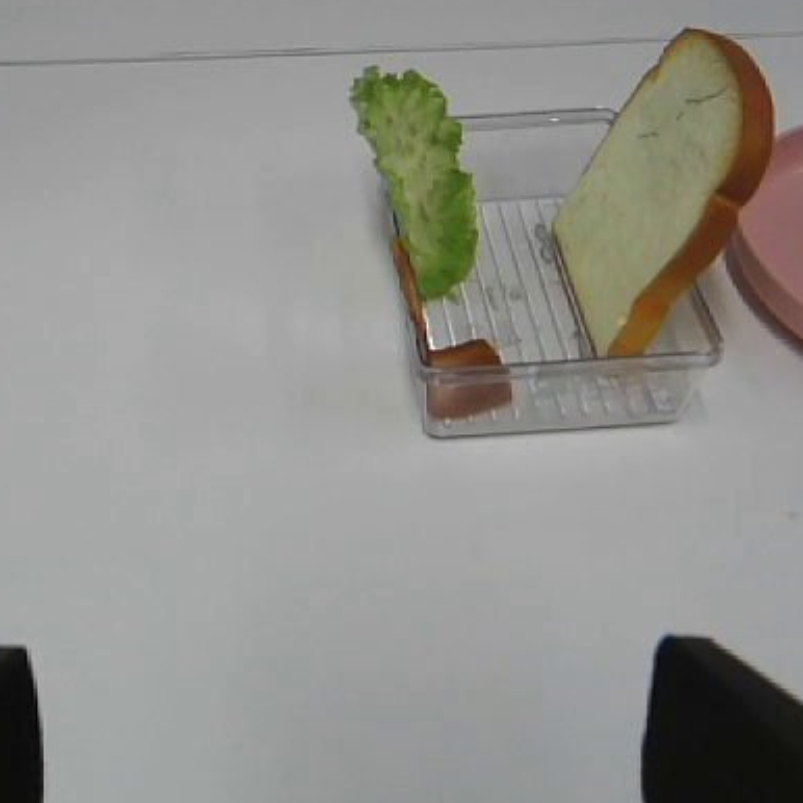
the lettuce near x=421, y=179 width (inches): 1.5
the lettuce near x=421, y=179 length (inches): 4.3
viewer distance to the lettuce near x=421, y=179 (inches): 20.0
